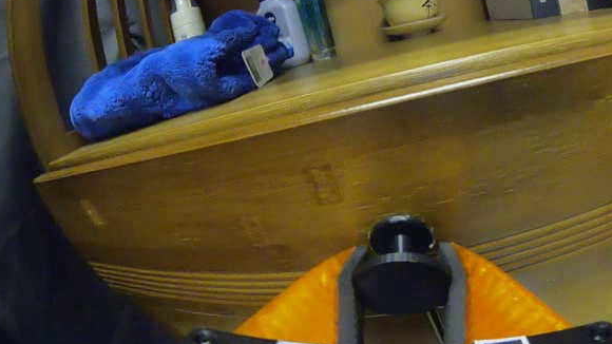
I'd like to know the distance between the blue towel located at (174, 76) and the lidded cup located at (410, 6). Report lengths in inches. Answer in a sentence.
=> The distance of the blue towel located at (174, 76) from the lidded cup located at (410, 6) is about 11.7 in.
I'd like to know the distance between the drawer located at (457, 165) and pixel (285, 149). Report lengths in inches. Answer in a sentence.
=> The distance of the drawer located at (457, 165) from pixel (285, 149) is about 3.2 in.
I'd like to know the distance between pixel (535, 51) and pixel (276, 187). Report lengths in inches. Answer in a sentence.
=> The distance of pixel (535, 51) from pixel (276, 187) is about 5.8 in.
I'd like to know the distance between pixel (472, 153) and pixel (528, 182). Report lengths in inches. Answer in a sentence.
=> The distance of pixel (472, 153) from pixel (528, 182) is about 1.4 in.
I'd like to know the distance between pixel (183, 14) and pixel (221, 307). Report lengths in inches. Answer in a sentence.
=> The distance of pixel (183, 14) from pixel (221, 307) is about 16.2 in.
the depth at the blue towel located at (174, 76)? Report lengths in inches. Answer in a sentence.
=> The blue towel located at (174, 76) has a depth from the camera of 8.7 in.
